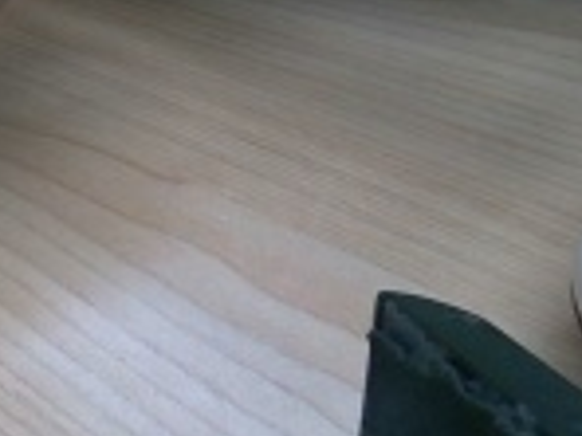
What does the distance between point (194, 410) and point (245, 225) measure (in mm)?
52

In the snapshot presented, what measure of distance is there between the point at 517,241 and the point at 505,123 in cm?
3.6

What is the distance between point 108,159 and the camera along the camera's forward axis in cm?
24.2

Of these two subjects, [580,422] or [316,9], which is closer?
[580,422]

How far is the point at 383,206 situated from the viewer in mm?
226

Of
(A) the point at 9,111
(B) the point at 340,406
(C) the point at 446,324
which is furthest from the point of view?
(A) the point at 9,111

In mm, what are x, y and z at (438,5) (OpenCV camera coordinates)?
(39, -59, 266)

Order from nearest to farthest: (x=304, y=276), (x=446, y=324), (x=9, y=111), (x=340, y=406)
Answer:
(x=446, y=324) < (x=340, y=406) < (x=304, y=276) < (x=9, y=111)

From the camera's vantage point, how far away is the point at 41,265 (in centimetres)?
22.2

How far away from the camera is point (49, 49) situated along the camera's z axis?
27.1cm

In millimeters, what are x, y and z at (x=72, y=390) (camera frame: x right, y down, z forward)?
(-52, 42, 199)

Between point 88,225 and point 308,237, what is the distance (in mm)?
58

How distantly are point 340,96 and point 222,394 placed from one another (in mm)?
94

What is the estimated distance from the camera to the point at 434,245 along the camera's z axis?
0.218m

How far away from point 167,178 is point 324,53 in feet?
0.194

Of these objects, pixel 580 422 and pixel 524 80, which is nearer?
pixel 580 422

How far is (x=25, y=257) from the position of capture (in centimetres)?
22.3

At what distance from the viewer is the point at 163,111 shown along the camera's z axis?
0.250 metres

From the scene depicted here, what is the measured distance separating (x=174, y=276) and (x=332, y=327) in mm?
41

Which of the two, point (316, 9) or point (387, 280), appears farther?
point (316, 9)

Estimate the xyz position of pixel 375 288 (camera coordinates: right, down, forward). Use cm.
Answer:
(1.9, 1.7, 21.2)

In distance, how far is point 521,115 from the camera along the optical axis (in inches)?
9.43

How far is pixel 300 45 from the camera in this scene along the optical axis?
0.856ft
